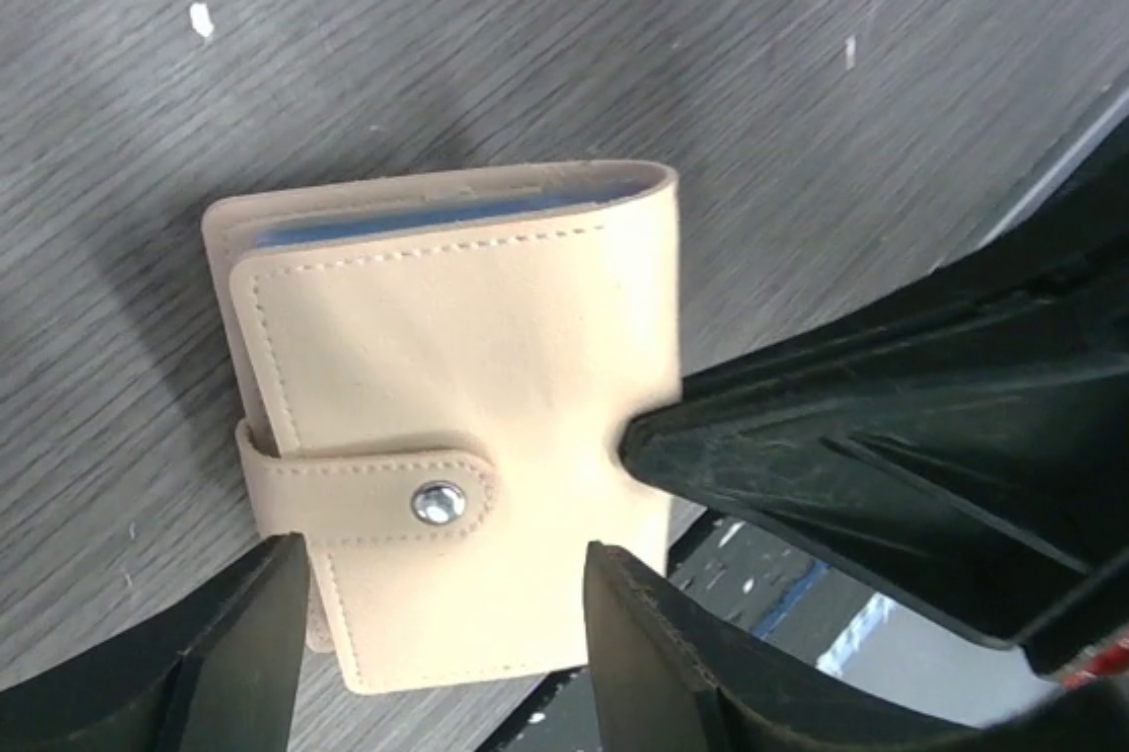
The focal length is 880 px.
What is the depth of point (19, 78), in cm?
13.3
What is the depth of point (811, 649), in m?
0.343
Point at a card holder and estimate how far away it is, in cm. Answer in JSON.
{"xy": [448, 305], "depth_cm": 14.3}
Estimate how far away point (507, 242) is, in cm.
13.7
